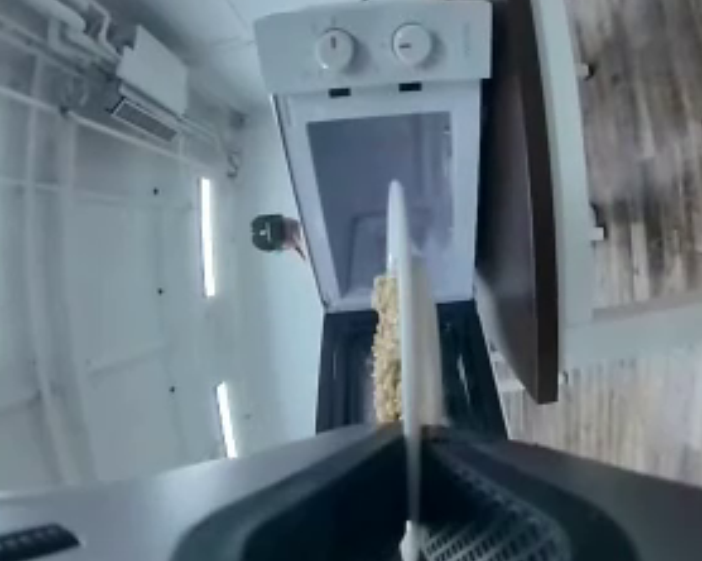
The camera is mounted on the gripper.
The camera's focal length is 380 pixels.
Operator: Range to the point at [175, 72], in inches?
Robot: 130 in
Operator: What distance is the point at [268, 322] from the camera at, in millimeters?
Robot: 5097 mm
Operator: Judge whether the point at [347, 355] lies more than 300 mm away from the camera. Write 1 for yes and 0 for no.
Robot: 1
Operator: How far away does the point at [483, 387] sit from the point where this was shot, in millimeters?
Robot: 488 mm
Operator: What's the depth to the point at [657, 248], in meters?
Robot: 1.07 m
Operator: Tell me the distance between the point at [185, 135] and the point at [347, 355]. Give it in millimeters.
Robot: 4125 mm
